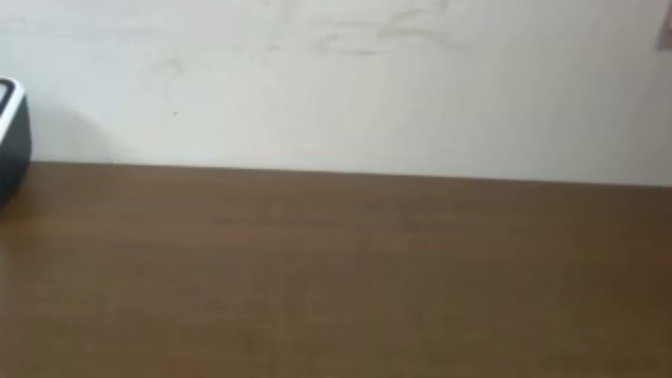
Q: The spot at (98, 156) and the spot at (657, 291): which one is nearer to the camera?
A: the spot at (657, 291)
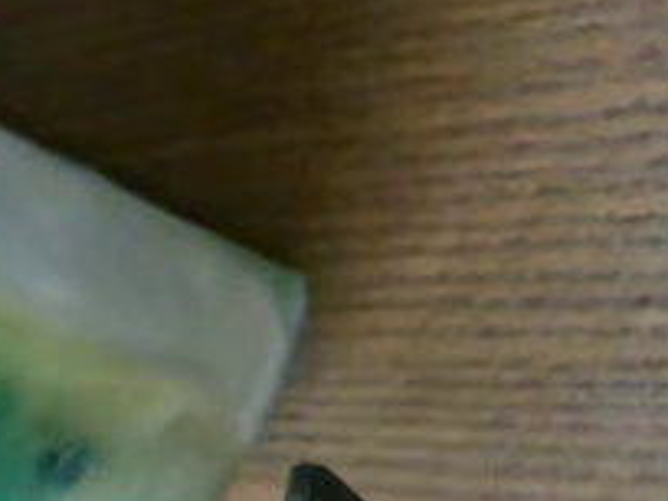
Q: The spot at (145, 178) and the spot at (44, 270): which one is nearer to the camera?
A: the spot at (44, 270)
